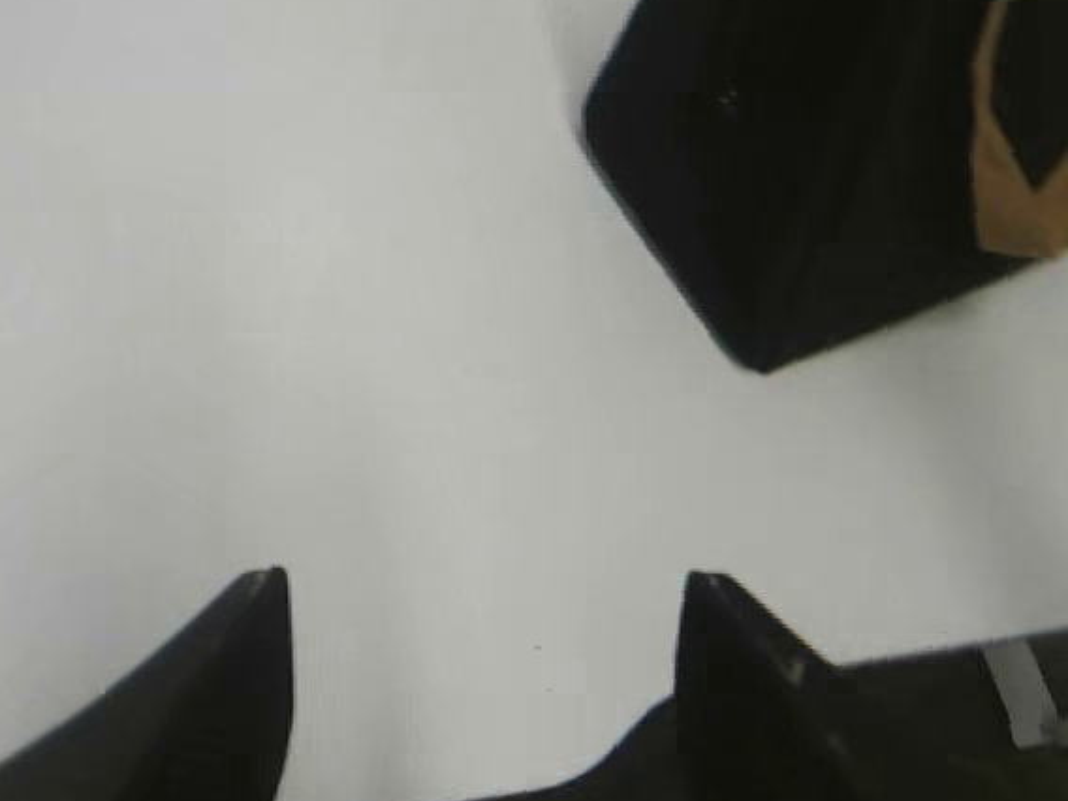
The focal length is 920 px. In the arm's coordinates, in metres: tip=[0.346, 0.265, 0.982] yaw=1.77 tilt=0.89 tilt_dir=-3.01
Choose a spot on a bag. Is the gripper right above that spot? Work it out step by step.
Bag: at (805, 181)
Spot straight below the gripper: (420, 796)
Gap right in the picture ≈ 0.120 m
Gap up in the picture ≈ 0.187 m
Picture right, in the arm's axes = (cos(yaw), sin(yaw)) = (cos(1.77), sin(1.77)) = (-0.198, 0.980)
Picture up, in the arm's axes = (-sin(yaw), cos(yaw)) = (-0.980, -0.198)
Move = gap right · picture right + gap up · picture up = 0.120 · (-0.198, 0.980) + 0.187 · (-0.980, -0.198) = (-0.207, 0.081) m
New position = tip + move = (0.346, 0.265) + (-0.207, 0.081) = (0.139, 0.346) m
Length of the move = √((-0.207)² + 0.081²) = 0.222 m
Lined up (within 0.02 m)? 0.222 ≥ 0.02, so no
